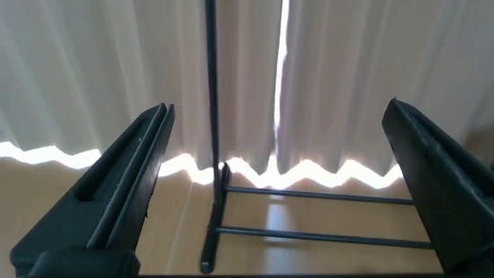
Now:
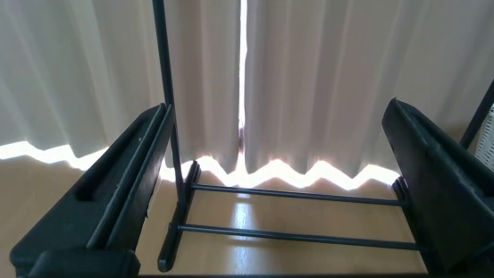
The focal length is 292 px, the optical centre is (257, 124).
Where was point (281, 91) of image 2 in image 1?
[316, 92]
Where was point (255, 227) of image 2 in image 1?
[287, 228]
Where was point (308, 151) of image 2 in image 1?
[341, 150]
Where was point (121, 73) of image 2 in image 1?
[156, 75]
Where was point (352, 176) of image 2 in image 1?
[382, 174]
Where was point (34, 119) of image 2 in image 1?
[64, 122]
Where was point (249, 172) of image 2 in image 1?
[281, 172]
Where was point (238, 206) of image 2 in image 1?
[271, 207]
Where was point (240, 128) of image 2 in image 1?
[274, 129]
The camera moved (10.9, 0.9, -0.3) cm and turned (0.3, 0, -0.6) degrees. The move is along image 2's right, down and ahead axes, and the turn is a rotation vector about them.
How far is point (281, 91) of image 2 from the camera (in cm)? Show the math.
Match in image 1: (316, 92)
Lens distortion: small
Without the rotation = (316, 92) rotated by (-0.3, 0, 0.6) degrees = (316, 94)
Disparity in x = 316 - 281 = 35 px
Pixels from centre = 316 - 257 = 59 px
Depth = (focal length * move right - pixels from centre * move ahead) / disparity = (292 * 10.9 - 59 * (-0.3)) / 35 = (3182.8 - (-17.7)) / 35 = 3200.5 / 35 = 91.4 cm
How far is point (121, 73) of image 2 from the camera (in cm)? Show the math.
Match in image 1: (156, 75)
Lens distortion: small
Without the rotation = (156, 75) rotated by (-0.3, 0, 0.6) degrees = (157, 76)
Disparity in x = 157 - 121 = 36 px
Pixels from centre = 157 - 257 = -100 px
Depth = (focal length * move right - pixels from centre * move ahead) / disparity = (292 * 10.9 - (-100) * (-0.3)) / 36 = (3182.8 - 30) / 36 = 3152.8 / 36 = 87.6 cm
